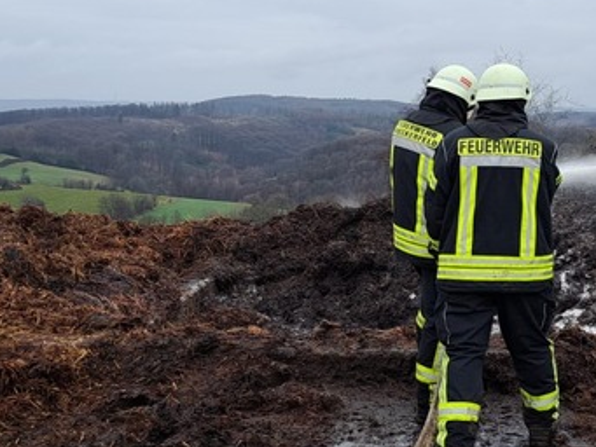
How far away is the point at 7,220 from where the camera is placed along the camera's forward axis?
11.2 m

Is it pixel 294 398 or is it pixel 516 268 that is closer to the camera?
pixel 516 268

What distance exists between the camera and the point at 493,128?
4413mm

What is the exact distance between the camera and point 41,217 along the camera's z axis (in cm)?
1155

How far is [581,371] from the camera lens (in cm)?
591

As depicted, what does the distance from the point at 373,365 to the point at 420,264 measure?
1.50 metres

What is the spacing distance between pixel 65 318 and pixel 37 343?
0.96m

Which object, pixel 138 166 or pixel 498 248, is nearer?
pixel 498 248

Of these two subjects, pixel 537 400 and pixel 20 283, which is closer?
pixel 537 400

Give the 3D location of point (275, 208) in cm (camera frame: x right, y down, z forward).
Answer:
(-66, -43, 2420)

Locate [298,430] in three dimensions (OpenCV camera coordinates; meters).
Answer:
(0.00, 1.26, 5.16)

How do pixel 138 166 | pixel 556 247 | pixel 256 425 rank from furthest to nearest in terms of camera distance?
pixel 138 166 → pixel 556 247 → pixel 256 425

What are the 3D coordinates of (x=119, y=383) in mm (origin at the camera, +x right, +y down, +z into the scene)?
(-1239, 1110, 5802)

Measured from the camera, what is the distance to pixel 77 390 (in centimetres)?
561

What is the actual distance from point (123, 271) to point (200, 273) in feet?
4.17

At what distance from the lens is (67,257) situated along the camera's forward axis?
9.53 m

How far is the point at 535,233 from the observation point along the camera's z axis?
14.4 ft

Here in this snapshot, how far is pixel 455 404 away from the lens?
14.5ft

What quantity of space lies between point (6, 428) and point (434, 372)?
2604 millimetres

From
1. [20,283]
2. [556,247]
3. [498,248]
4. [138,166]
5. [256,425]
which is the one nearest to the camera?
[498,248]

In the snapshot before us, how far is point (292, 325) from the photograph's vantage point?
9.73 m

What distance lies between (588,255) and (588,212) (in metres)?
1.12

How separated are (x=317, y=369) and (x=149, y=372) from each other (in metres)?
1.23
